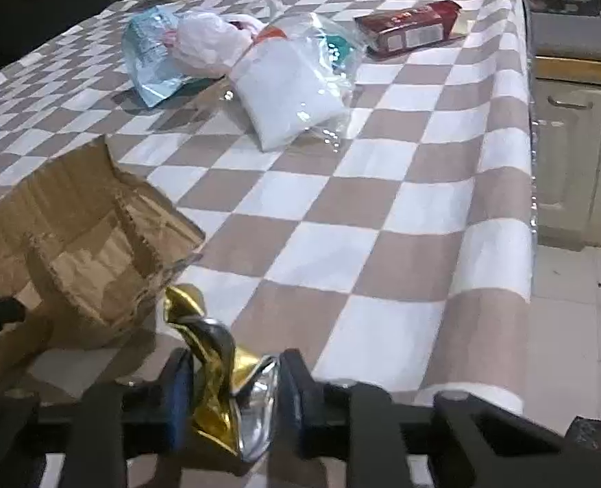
Camera distance of the red carton at pixel (411,24)? [m] No need to be exact.
Approx. 0.38 m.
What's the camera's distance to point (81,367)? [m] No need to be exact.
Approx. 0.19 m.
Estimate the camera's range to the gold wrapper at pixel (221,378). [m] No need to be exact.
Approx. 0.13 m.
Which is further off, the pinkish plastic bag at pixel (208,41) or the cardboard box at pixel (78,241)?
The pinkish plastic bag.
Tell me the distance from the viewpoint to point (101,26). [m] No need to be exact.
Approx. 0.76 m.
Please report the distance between the lens and point (310,339). [m] No need to be exact.
Approx. 0.18 m.
